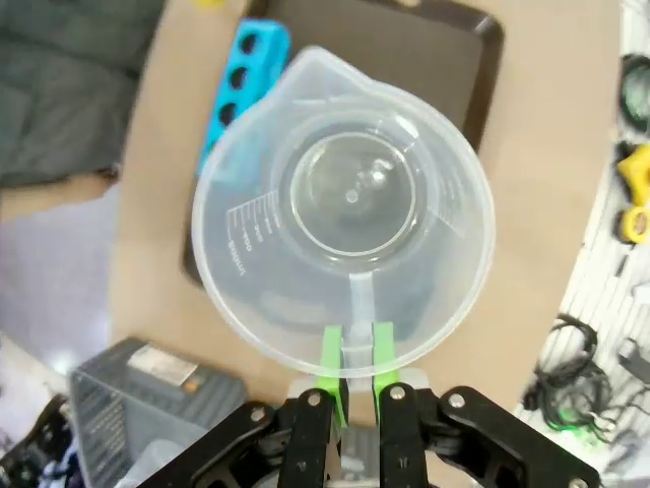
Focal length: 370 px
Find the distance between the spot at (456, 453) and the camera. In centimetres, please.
Looks like 9.3 centimetres.

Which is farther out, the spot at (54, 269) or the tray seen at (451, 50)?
The spot at (54, 269) is the farther one.

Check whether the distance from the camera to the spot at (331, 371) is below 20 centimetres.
Yes.

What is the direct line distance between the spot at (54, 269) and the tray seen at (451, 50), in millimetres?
Looks like 1980 millimetres.

